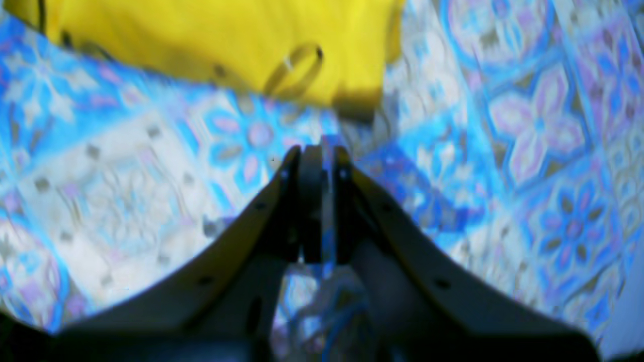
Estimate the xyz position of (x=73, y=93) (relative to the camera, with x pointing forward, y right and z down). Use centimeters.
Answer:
(14.9, -13.6, -4.8)

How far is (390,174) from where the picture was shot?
0.187 m

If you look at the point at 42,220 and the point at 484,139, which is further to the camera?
the point at 484,139

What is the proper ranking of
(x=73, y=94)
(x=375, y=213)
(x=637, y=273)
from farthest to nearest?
1. (x=637, y=273)
2. (x=73, y=94)
3. (x=375, y=213)

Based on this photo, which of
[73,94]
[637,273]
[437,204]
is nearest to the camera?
[73,94]

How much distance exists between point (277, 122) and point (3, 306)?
0.189 metres

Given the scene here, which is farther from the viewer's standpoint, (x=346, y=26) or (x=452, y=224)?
(x=452, y=224)

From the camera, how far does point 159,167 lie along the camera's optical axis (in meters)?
0.161

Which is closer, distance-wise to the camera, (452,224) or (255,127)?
(255,127)

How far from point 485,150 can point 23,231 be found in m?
0.293

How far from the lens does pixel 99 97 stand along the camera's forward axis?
0.151 meters

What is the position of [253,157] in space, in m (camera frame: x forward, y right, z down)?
(0.169, -0.042, -0.015)

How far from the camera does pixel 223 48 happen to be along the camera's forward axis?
6.14 inches

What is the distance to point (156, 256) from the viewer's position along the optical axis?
0.166 meters

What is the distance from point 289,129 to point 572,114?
215 mm

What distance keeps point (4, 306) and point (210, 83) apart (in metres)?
0.173

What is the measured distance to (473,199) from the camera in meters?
0.200

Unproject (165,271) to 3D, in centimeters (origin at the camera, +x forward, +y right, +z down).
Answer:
(16.7, -9.5, 5.5)

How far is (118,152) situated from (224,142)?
5.9 centimetres

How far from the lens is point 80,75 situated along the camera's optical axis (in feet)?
0.487

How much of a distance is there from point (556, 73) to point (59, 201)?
0.338 metres

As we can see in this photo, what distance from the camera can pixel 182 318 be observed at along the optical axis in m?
0.047

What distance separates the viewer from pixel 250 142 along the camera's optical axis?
0.168m
